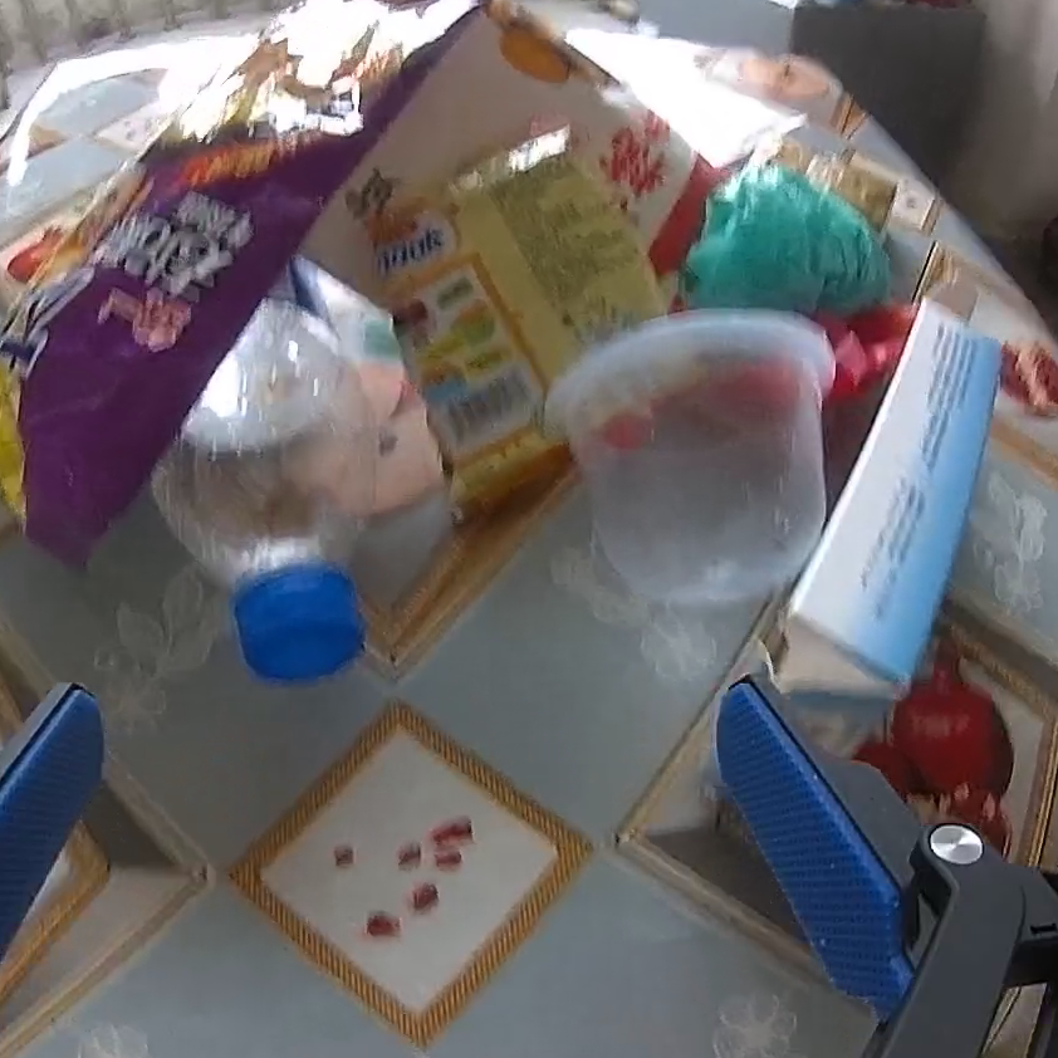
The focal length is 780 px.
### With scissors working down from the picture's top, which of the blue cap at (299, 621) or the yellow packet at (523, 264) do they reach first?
The yellow packet.

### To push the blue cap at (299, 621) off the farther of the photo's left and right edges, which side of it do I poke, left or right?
Left.

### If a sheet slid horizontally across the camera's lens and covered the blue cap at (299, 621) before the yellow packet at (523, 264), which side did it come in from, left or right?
Left.

